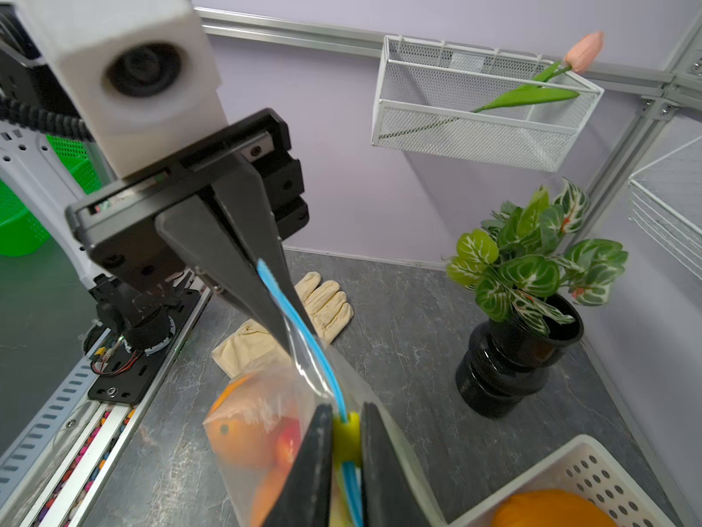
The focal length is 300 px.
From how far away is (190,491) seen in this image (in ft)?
1.144

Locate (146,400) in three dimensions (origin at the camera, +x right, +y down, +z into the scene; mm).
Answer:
(-291, 181, 414)

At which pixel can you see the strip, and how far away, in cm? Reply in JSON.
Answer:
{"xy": [306, 337], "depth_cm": 10.3}

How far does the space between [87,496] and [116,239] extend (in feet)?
1.345

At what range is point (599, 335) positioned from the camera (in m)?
0.572

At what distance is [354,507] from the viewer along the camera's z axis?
7.9cm

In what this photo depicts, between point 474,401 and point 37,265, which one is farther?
point 37,265

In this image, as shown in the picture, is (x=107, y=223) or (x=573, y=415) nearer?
(x=107, y=223)

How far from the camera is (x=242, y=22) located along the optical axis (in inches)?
17.32

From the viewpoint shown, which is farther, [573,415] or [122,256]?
[573,415]

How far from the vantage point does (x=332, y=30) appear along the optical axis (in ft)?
1.450

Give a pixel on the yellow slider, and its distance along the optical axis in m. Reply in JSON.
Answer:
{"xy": [347, 435], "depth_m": 0.084}

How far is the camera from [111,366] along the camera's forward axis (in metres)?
0.433

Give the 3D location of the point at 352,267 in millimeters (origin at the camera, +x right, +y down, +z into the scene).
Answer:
(2, 6, 652)

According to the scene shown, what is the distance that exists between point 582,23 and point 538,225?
375 millimetres

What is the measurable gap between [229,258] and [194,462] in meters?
0.381

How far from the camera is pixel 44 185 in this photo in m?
0.324

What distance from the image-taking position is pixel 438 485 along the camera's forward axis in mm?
379

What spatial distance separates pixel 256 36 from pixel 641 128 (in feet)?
2.167
